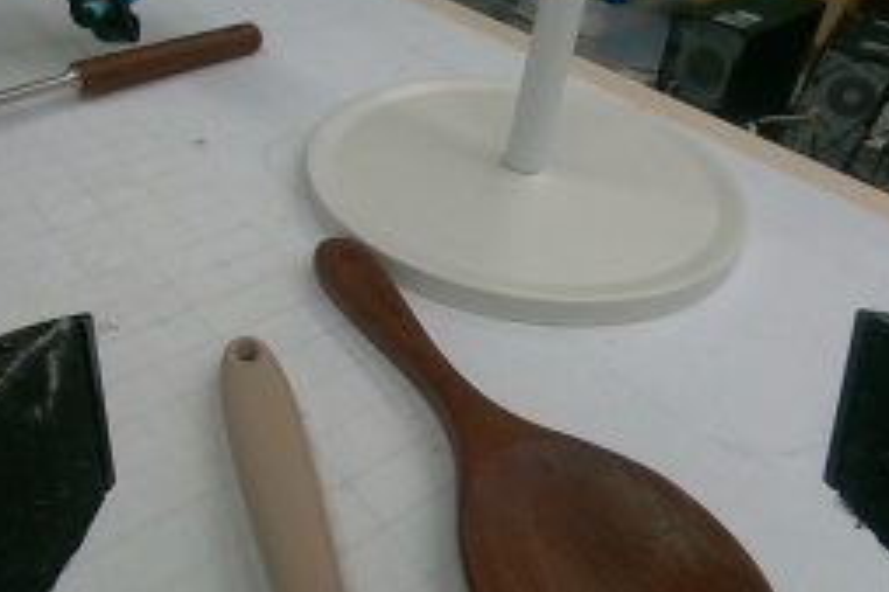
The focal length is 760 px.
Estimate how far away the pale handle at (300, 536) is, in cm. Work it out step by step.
Physical size ≈ 1.9 cm
Endpoints: (258, 548), (329, 529)
Size in the image = sqrt((329 - 258)^2 + (548 - 529)^2) = 73 px
Distance from the camera = focal length * physical size / size in the image = 760 * 1.9 / 73 = 19.8 cm
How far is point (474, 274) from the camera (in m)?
0.295
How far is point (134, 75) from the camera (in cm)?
42.6
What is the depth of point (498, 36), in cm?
53.6
